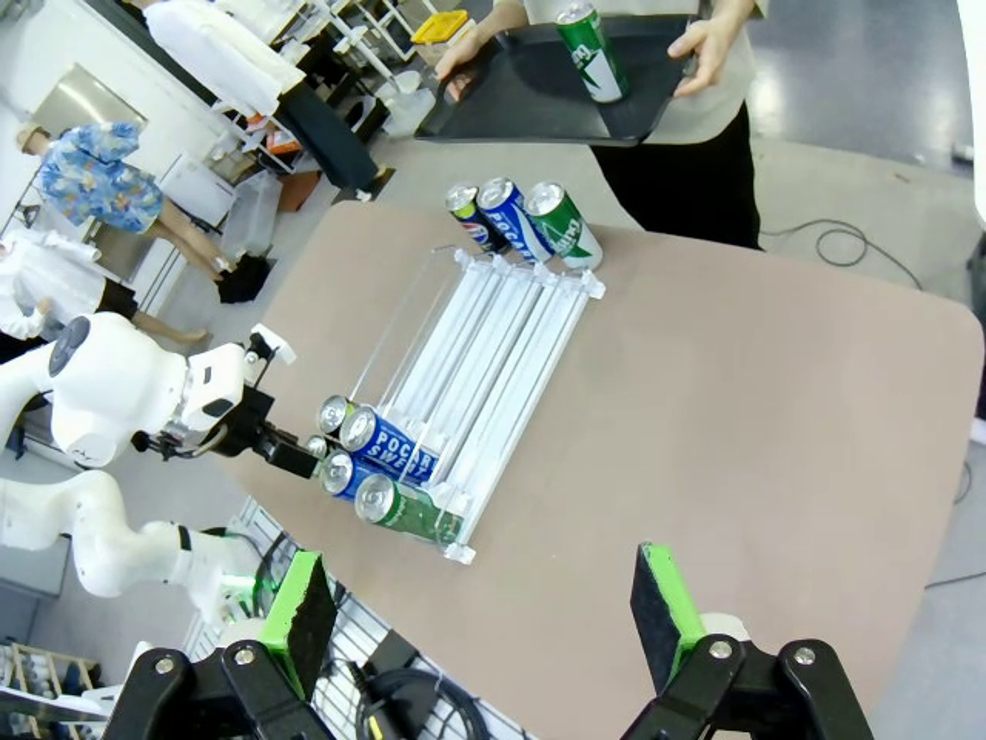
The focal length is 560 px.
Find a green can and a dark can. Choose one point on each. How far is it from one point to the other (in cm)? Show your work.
Green can: at (392, 504), depth ~ 54.9 cm
Dark can: at (367, 435), depth ~ 60.2 cm
Gap in the image plane ~ 7.4 cm
Depth gap = 60.2 - 54.9 = 5.3 cm
Total distance = sqrt(gap in the image plane**2 + depth gap**2) = sqrt(7.4**2 + 5.3**2) = 9.1 cm
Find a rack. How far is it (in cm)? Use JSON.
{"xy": [464, 389], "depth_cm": 73.7}
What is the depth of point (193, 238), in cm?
266.0
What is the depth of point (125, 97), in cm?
287.6
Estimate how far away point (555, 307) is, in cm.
71.0
